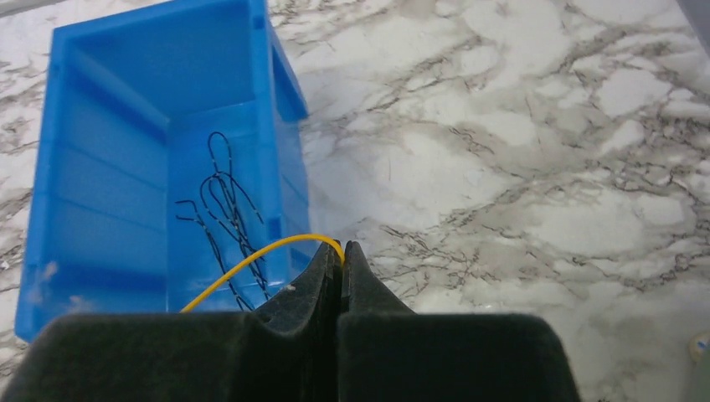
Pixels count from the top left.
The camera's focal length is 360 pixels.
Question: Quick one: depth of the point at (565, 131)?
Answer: From the lens, the point at (565, 131) is about 29.7 cm away.

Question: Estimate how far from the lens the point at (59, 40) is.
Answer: The z-distance from the camera to the point at (59, 40) is 24.5 cm.

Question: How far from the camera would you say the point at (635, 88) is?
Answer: The point at (635, 88) is at a depth of 30.0 cm.

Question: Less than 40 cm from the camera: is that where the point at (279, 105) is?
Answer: yes

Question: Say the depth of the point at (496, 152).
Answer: Seen from the camera, the point at (496, 152) lies at a depth of 30.0 cm.

